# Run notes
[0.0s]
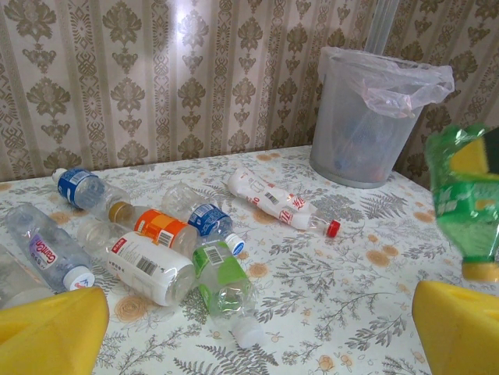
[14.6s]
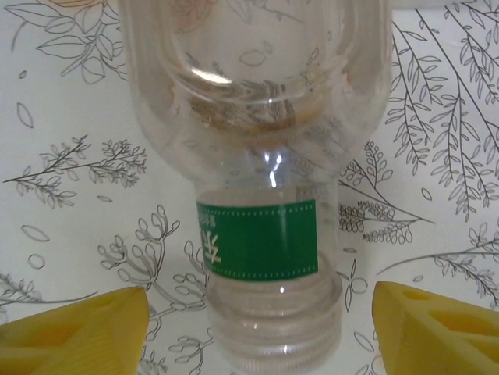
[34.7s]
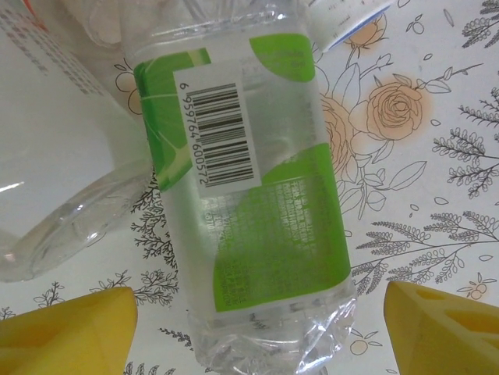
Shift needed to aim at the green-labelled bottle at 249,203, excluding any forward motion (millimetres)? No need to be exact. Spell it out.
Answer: left by two millimetres, up by thirty-three millimetres
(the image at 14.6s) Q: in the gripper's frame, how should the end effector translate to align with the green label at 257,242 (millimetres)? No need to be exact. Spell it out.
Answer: left by zero millimetres, up by thirty millimetres
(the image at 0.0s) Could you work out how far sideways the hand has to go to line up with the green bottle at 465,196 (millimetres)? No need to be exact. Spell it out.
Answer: right by two hundred seven millimetres
